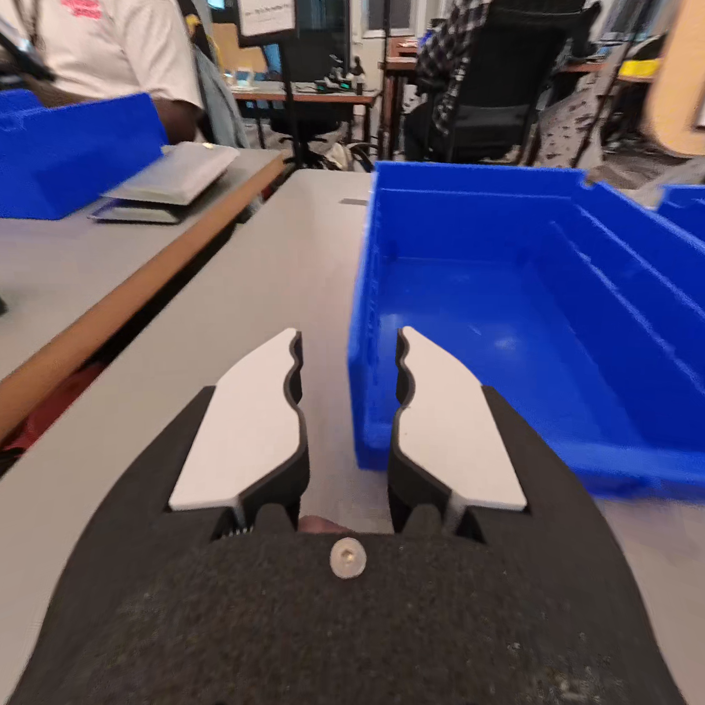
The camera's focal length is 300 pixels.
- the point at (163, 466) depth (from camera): 0.07 metres
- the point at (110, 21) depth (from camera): 0.66 metres
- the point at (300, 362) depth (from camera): 0.12 metres
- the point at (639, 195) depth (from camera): 0.42 metres
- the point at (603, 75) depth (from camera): 1.58 metres
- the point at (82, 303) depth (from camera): 0.26 metres
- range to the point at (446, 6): 3.58 metres
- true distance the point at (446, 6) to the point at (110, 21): 4.82 metres
